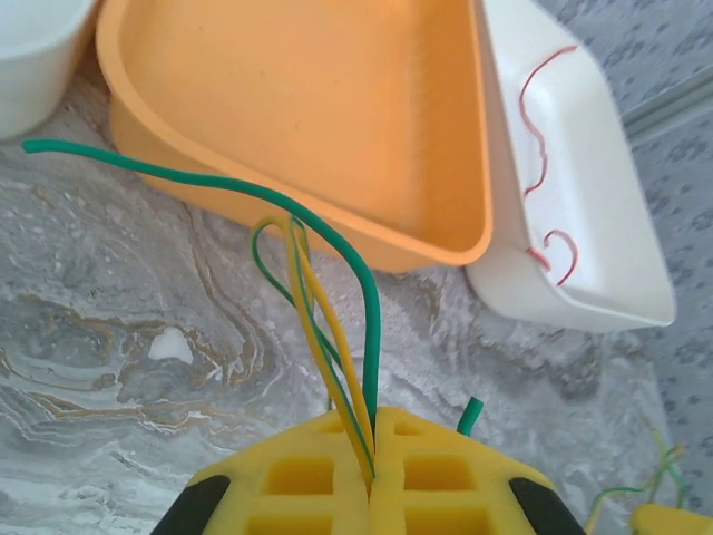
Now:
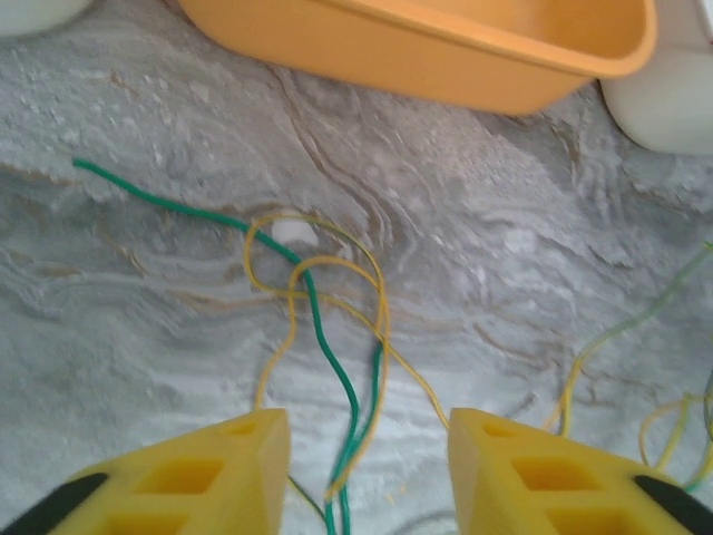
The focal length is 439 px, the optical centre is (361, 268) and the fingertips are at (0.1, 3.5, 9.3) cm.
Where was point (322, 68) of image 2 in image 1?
[228, 215]
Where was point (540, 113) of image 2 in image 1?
[411, 271]
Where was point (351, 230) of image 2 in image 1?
[226, 353]
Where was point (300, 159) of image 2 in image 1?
[192, 285]
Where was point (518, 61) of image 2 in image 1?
[384, 245]
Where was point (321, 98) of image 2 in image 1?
[224, 234]
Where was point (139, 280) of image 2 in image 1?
[4, 380]
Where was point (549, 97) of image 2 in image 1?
[415, 264]
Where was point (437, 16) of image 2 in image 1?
[321, 207]
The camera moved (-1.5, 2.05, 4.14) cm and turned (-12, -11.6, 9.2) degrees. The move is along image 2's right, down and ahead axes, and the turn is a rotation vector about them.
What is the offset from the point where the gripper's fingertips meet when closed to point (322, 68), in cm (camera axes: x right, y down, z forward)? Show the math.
Same point in image 1: (228, 215)
Lens distortion: small
Without the rotation = (228, 215) rotated by (12, 11.6, -9.2) degrees = (303, 138)
Parallax in y = 138 − 68 = 70 px
Pixels from centre = 138 − 268 = -130 px
Depth = (focal length × move down − pixels from centre × move ahead) / parallax = (439 × 2.05 − (-130) × 4.14) / 70 = (899.95 − (-538.2)) / 70 = 1438.15 / 70 = 20.5 cm
Right of the camera = (x − centre x) × depth / focal length = (322 − 361) × 20.5 / 439 = -1.8 cm
Down from the camera = (y − centre y) × depth / focal length = (68 − 268) × 20.5 / 439 = -9.3 cm
Offset = (right, down, depth) − fingertips = (-1.8, -9.3, 20.5) − (0.1, 3.5, 9.3) = (-1.9, -12.8, 11.2) cm
Between the fingers? no
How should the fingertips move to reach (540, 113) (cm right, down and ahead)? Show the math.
Same point in image 1: (411, 271)
Lens distortion: small
Without the rotation = (411, 271) rotated by (12, 11.6, -9.2) degrees = (499, 160)
Parallax in y = 160 − 113 = 47 px
Pixels from centre = 160 − 268 = -108 px
Depth = (focal length × move down − pixels from centre × move ahead) / parallax = (439 × 2.05 − (-108) × 4.14) / 47 = (899.95 − (-447.12)) / 47 = 1347.07 / 47 = 28.7 cm
Right of the camera = (x − centre x) × depth / focal length = (540 − 361) × 28.7 / 439 = 11.7 cm
Down from the camera = (y − centre y) × depth / focal length = (113 − 268) × 28.7 / 439 = -10.1 cm
Offset = (right, down, depth) − fingertips = (11.7, -10.1, 28.7) − (0.1, 3.5, 9.3) = (11.6, -13.6, 19.4) cm
Between the fingers? no
